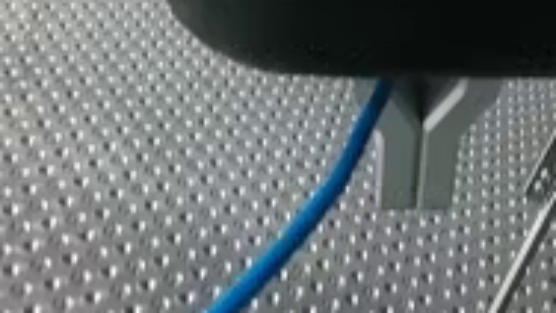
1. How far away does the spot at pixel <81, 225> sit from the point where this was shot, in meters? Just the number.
0.474
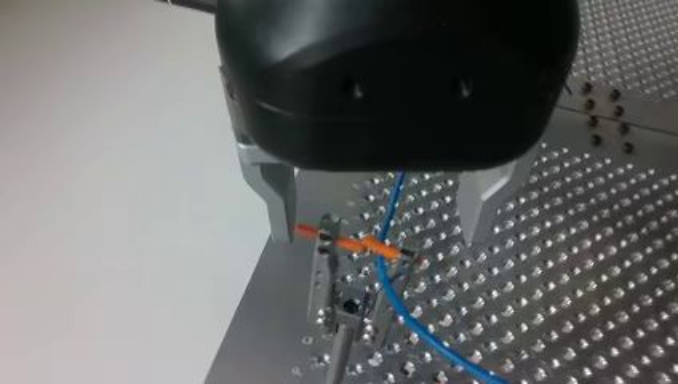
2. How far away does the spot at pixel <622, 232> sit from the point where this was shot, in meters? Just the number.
0.391
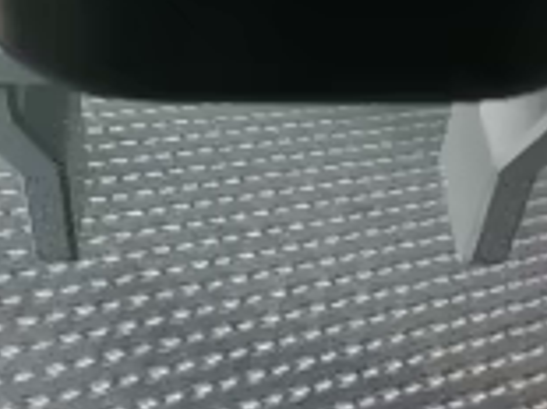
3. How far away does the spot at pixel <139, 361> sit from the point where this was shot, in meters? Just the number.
0.454
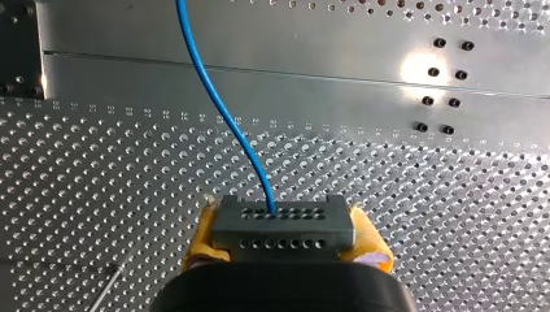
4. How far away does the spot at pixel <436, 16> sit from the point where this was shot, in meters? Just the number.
0.404
